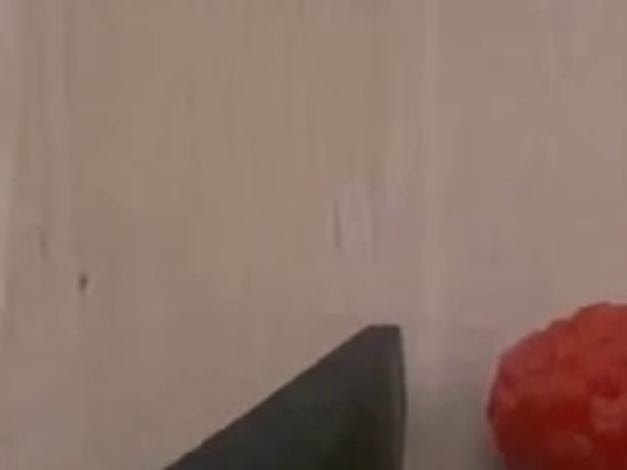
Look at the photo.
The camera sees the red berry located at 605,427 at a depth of 92 mm.
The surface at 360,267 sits 124 mm from the camera.
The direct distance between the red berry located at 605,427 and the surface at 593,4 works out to 69 mm.
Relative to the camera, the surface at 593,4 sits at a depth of 134 mm.
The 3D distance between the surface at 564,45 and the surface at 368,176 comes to 34 mm.
